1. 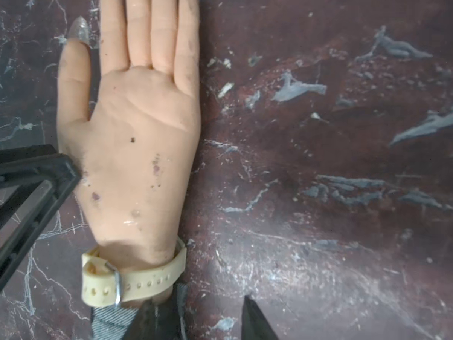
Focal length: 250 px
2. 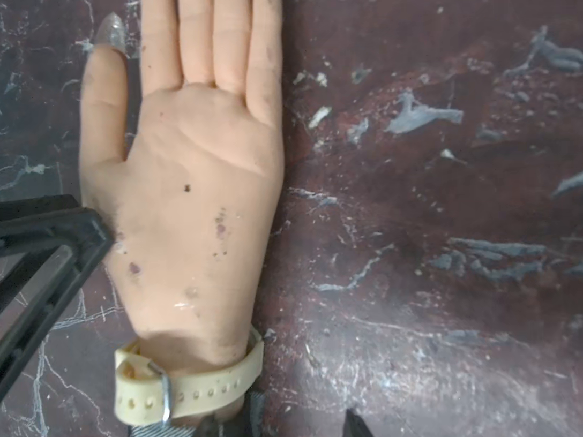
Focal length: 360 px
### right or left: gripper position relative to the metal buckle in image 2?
Right

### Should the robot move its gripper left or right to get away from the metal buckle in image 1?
Right

